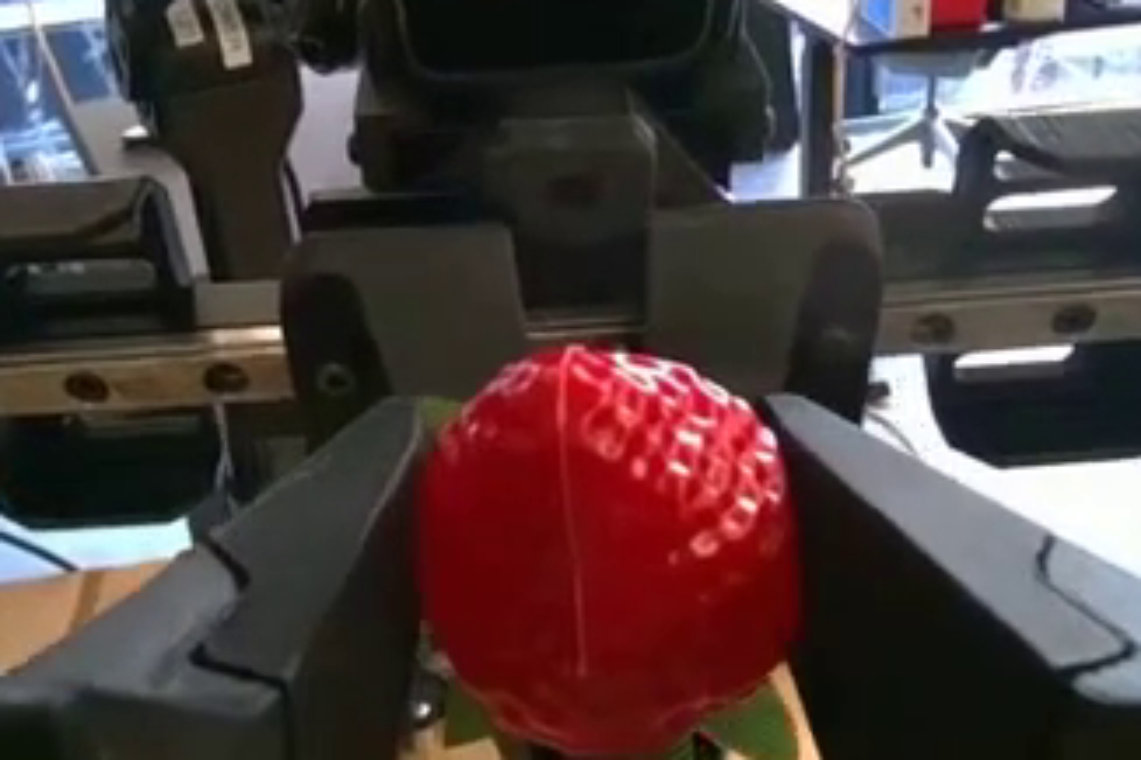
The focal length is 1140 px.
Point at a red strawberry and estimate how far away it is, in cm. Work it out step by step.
Position in the image: (610, 586)
Edge pixels: (609, 351), (609, 754)
Size in the image = 754 − 351 = 403 px
Actual size ≈ 3.0 cm
Distance from the camera = focal length × actual size ÷ size in the image = 1140 × 3.0 ÷ 403 = 8.5 cm
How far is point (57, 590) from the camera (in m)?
0.777
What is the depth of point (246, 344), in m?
0.163
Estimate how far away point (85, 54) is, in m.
3.618
